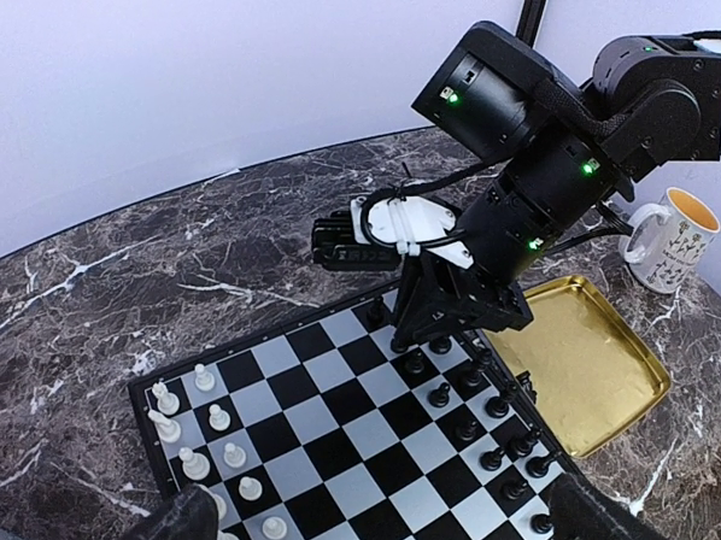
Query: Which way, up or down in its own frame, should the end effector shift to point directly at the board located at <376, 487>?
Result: For pointing at the board located at <376, 487>, the required vertical shift in the gripper's own frame is down.
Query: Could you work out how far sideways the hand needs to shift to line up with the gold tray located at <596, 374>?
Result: To be in line with the gold tray, the fingertips should slide 21.5 centimeters right.
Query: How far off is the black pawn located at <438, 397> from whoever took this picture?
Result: Seen from the camera, the black pawn located at <438, 397> lies at a depth of 31.1 centimeters.
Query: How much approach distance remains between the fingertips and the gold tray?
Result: Looking down the gripper's axis, the fingertips are behind the gold tray by 24.0 centimeters.
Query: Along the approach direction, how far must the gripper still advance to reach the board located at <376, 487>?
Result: Along where the gripper points, the separation between its tips and the board is 12.5 centimeters.
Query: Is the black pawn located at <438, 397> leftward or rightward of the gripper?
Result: From the hand's current position, the black pawn located at <438, 397> is to the right.
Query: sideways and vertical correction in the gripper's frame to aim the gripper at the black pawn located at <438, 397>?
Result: To center the black pawn located at <438, 397> on the tool axis, the gripper moves 4.5 centimeters right and 11.5 centimeters down.
